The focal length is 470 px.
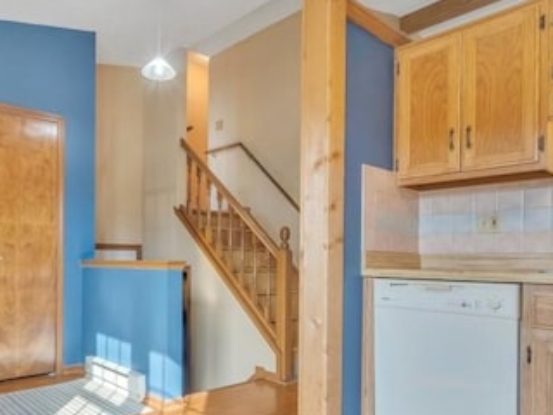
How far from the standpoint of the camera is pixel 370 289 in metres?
2.48

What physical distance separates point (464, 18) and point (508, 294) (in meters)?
2.24

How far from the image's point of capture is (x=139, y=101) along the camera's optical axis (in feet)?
16.7

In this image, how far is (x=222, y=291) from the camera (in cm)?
400

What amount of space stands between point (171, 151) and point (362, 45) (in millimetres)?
2566

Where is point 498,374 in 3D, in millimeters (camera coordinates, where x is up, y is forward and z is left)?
(-691, 2047, -877)

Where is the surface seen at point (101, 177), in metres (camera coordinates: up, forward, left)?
(0.32, 4.73, 1.84)

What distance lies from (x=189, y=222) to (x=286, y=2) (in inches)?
86.4

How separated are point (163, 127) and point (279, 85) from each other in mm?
1306

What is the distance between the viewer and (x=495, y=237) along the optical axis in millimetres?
2821

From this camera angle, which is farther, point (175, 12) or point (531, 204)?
point (175, 12)

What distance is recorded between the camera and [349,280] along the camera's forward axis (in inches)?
95.7

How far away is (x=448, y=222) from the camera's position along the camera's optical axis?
297 cm

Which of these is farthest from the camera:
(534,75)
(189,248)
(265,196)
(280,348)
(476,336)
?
(265,196)

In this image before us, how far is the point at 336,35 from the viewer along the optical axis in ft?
7.75

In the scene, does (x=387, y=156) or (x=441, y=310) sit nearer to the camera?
(x=441, y=310)

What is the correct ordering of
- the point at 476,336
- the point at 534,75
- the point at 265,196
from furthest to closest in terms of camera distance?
the point at 265,196 > the point at 534,75 > the point at 476,336

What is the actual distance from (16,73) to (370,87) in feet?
8.69

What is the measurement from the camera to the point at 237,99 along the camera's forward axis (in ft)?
19.0

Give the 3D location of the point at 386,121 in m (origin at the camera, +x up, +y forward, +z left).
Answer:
(0.44, 2.82, -0.56)

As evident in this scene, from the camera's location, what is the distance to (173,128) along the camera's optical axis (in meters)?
4.82

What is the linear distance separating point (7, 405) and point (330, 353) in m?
2.14

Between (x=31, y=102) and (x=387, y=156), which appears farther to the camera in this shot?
(x=31, y=102)
